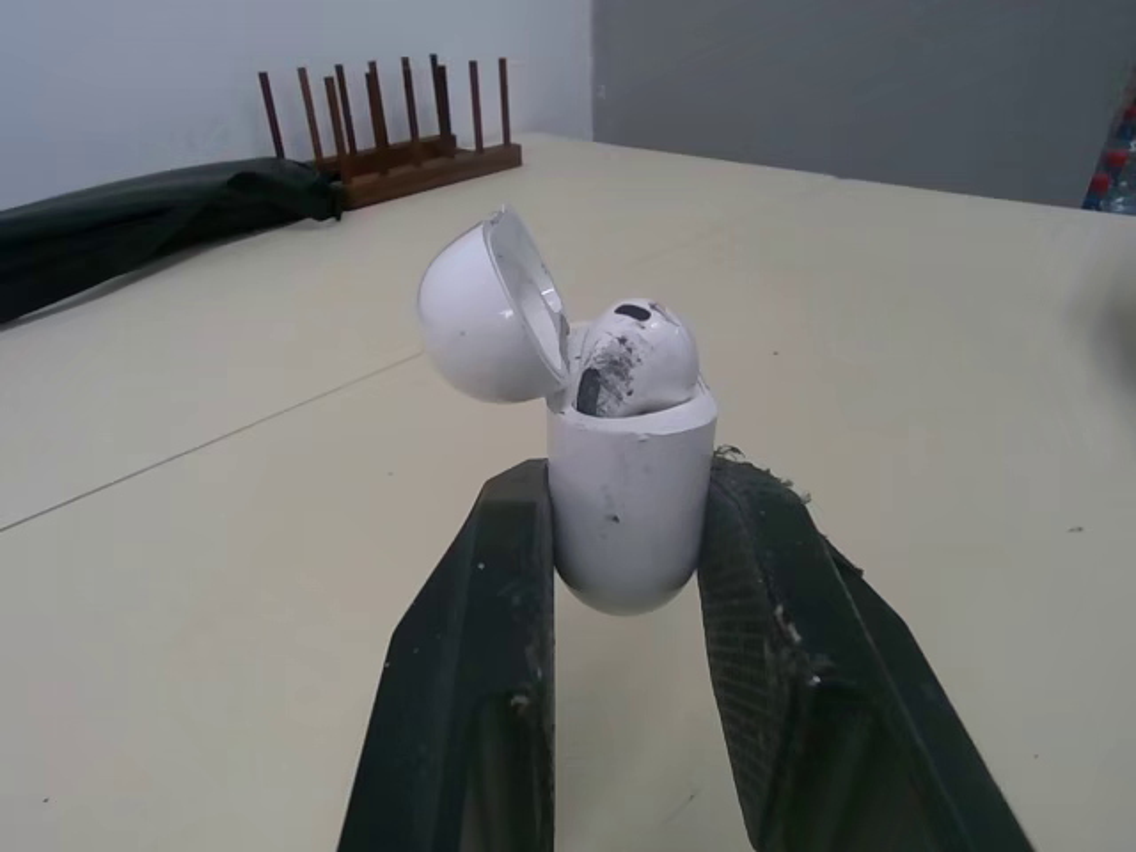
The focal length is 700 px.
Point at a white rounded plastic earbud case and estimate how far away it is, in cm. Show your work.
Pixel: (629, 457)
Endpoints: (485, 221), (693, 568)
Apparent size = √((693 − 485)² + (568 − 221)²) = 405 px
Physical size ≈ 4.8 cm
Distance from the camera = focal length × physical size ÷ apparent size = 700 × 4.8 ÷ 405 = 8.3 cm
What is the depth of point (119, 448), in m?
0.272
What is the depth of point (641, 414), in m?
0.080
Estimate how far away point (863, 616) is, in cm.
6.5
